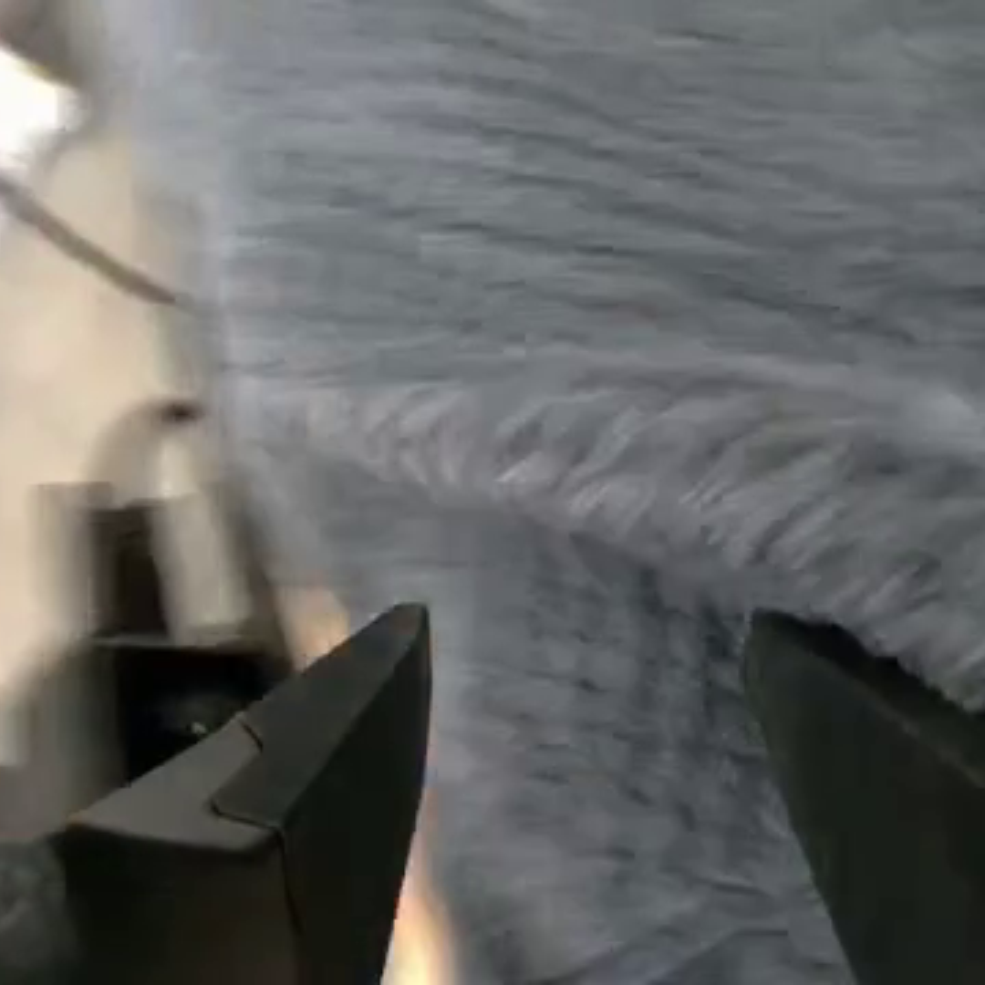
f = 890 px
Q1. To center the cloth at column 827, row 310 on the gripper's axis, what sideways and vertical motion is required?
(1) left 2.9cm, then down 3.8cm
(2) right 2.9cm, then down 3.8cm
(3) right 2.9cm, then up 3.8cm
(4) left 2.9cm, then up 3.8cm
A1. (3) right 2.9cm, then up 3.8cm

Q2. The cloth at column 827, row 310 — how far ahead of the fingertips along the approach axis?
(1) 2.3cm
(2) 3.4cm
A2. (1) 2.3cm

